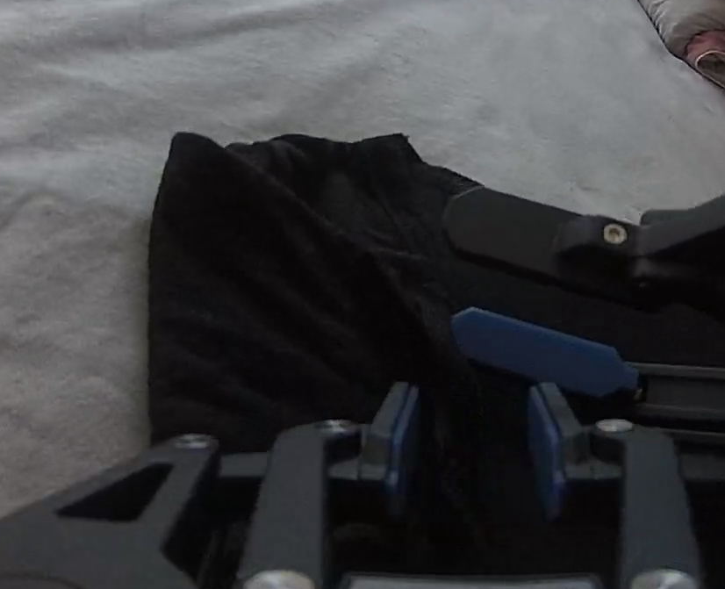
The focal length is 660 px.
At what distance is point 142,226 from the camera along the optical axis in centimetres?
18.9

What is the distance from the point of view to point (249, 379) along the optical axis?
159 mm

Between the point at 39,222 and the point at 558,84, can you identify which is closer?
the point at 39,222

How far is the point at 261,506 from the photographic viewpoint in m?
0.08

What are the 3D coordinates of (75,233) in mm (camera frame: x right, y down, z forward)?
(-84, -16, 176)

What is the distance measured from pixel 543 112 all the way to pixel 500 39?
0.10 m

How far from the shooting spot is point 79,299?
0.16m

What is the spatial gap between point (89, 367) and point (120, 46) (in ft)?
0.51

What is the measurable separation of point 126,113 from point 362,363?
0.419 feet

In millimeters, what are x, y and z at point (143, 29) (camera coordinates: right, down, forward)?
(-101, -113, 262)

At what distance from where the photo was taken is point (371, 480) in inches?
3.71

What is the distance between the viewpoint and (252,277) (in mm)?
176

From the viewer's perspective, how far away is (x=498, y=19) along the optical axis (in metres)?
0.48

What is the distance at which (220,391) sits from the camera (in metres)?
0.15

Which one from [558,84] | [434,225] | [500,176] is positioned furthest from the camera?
[558,84]

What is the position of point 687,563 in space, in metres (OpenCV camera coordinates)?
(0.034, 0.031, 0.062)

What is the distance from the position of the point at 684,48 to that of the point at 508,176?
0.61 metres

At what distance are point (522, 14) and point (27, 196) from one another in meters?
0.47

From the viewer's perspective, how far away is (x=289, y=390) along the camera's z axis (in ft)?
0.53

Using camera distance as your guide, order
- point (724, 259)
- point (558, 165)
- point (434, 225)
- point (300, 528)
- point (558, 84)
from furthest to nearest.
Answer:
point (558, 84) → point (558, 165) → point (434, 225) → point (724, 259) → point (300, 528)

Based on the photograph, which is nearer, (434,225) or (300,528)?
(300,528)

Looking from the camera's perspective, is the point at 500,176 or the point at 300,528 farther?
the point at 500,176

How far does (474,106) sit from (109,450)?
0.27m
